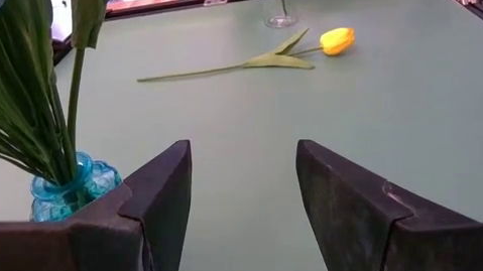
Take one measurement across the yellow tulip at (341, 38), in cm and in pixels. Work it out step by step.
True span ≈ 4.8 cm
Edges: (322, 48), (354, 32)
Span in the image = √((354 - 322)² + (48 - 32)²) = 36 px
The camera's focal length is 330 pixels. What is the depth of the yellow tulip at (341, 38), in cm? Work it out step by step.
Distance = focal length · true span / span in the image = 330 · 4.8 / 36 = 44.0 cm
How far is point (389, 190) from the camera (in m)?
0.069
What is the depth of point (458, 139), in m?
0.312
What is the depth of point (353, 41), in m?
0.486
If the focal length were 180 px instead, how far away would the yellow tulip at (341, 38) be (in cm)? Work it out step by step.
Distance = focal length · true span / span in the image = 180 · 4.8 / 36 = 24.0 cm
